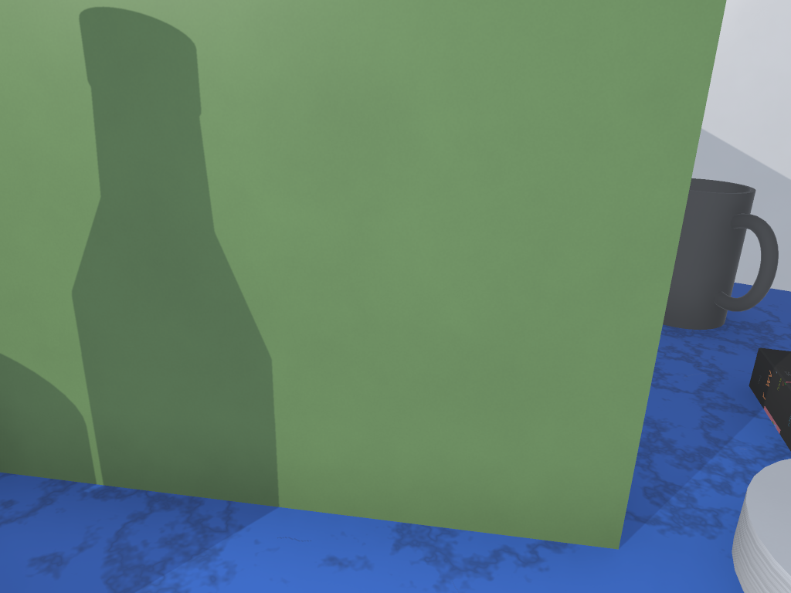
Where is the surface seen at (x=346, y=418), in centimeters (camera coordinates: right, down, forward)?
(-1.9, 4.7, 23.2)

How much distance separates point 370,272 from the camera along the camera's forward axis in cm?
21.1

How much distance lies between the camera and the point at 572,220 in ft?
0.638

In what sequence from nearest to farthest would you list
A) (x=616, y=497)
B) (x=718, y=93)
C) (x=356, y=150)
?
(x=356, y=150) < (x=616, y=497) < (x=718, y=93)

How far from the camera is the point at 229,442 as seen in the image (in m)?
0.244

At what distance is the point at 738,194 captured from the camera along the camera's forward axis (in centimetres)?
41.3

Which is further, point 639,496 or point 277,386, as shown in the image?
point 639,496

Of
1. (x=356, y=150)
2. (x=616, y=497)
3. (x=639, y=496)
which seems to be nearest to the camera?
(x=356, y=150)

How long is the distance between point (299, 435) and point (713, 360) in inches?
11.62

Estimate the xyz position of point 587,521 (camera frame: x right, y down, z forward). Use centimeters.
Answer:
(7.4, 8.7, 23.2)

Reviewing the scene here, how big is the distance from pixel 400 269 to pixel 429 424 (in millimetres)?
62

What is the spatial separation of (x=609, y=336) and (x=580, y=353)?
0.038 ft

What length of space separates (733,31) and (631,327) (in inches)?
23.62

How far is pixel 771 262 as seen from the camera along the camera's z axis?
39.6cm

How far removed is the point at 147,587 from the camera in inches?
8.32

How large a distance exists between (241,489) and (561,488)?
0.130m

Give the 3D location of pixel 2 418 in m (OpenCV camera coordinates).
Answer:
(-0.168, 0.052, 0.257)

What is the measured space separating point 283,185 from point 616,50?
0.368ft

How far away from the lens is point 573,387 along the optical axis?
0.214m

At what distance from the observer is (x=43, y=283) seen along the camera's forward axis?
9.12 inches

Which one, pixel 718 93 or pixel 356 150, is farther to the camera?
pixel 718 93

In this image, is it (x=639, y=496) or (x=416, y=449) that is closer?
(x=416, y=449)

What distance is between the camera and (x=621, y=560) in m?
0.229
